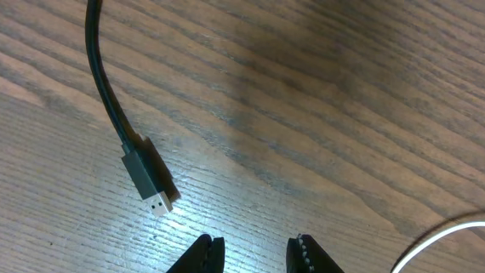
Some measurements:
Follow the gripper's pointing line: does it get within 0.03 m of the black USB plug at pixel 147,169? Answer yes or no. No
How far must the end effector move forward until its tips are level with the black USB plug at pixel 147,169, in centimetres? Close to 6.3 cm.
